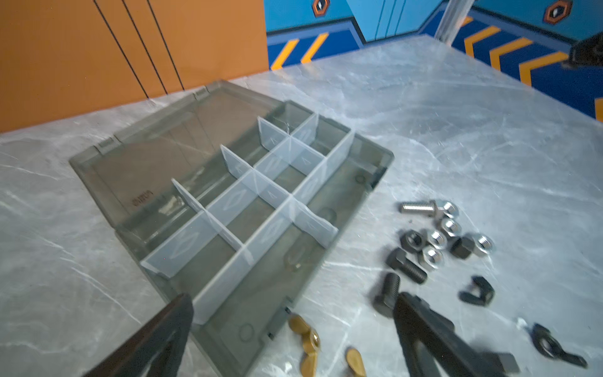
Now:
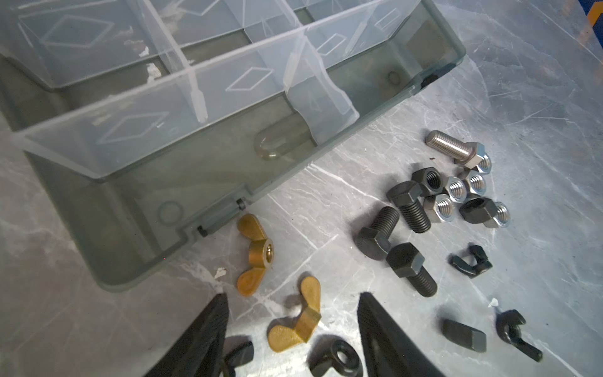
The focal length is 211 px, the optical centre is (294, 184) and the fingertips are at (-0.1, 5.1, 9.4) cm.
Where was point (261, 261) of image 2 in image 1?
[312, 348]
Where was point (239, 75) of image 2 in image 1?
[266, 232]
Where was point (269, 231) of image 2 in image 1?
[311, 322]
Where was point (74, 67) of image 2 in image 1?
[181, 261]
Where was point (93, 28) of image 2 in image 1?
[190, 240]
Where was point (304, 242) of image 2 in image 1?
[338, 323]
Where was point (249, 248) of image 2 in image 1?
[301, 341]
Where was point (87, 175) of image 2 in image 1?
[200, 323]
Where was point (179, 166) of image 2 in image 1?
[243, 297]
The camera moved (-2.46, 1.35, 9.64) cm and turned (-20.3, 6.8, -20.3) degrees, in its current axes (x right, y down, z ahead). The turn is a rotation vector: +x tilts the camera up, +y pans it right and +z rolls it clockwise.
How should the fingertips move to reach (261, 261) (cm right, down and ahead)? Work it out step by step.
Match in image 1: (312, 348)
Lens distortion: small, but non-square pixels can throw off triangulation
Depth by eye ≈ 13.7 cm
Right of the camera ≈ -2.1 cm
Down from the camera ≈ 4.7 cm
From the fingertips = (right, down, depth) − fingertips = (-2.1, 4.7, 13.7) − (-0.1, 5.1, 9.4) = (-2.0, -0.4, 4.3) cm
Would the fingertips close on that exact spot? no
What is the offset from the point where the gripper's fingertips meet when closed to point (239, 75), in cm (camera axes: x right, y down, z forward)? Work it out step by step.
Match in image 1: (266, 232)
Lens distortion: small, but non-square pixels can throw off triangulation
Depth by eye ≈ 12.8 cm
Right of the camera ≈ -3.3 cm
Down from the camera ≈ -6.2 cm
From the fingertips = (right, down, depth) − fingertips = (-3.3, -6.2, 12.8) − (-0.1, 5.1, 9.4) = (-3.2, -11.3, 3.4) cm
Would the fingertips close on that exact spot? no
